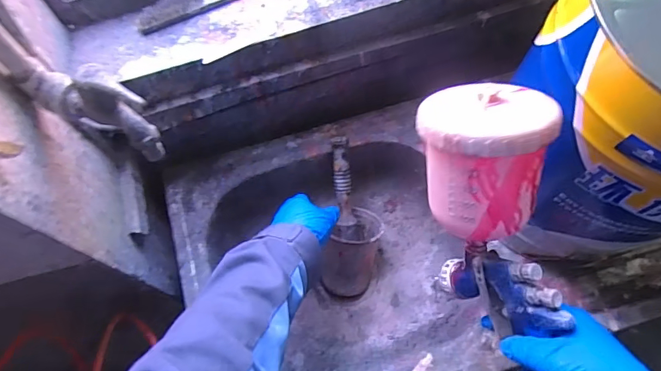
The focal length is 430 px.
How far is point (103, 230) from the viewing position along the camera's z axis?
0.446 meters

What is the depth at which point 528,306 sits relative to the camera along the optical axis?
0.385 metres

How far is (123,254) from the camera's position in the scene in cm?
48.0

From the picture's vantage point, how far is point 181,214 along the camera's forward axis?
0.606 m

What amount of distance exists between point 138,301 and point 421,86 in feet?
1.807

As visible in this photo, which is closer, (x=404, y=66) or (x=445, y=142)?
(x=445, y=142)

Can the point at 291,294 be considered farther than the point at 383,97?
No

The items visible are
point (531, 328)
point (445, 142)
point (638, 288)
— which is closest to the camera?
point (445, 142)

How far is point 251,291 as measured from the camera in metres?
0.368

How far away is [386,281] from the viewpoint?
2.285 ft

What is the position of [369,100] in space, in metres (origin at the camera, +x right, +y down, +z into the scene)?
(0.062, -0.135, 0.682)

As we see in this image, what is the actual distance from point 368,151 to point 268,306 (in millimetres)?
431

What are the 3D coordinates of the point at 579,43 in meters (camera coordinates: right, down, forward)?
(0.198, -0.113, 0.346)

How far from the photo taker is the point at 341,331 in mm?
665

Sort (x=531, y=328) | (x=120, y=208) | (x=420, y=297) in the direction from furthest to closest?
(x=420, y=297) → (x=120, y=208) → (x=531, y=328)

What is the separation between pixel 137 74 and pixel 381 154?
1.344 ft

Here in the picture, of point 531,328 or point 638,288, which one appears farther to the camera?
point 638,288

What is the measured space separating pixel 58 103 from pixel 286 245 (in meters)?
0.242

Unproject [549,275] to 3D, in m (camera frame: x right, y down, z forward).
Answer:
(0.291, 0.120, 0.587)

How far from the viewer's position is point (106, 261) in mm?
436

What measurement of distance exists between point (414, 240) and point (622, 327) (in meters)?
0.291

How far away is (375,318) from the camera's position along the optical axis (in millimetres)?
673

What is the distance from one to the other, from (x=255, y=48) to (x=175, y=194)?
0.244 metres
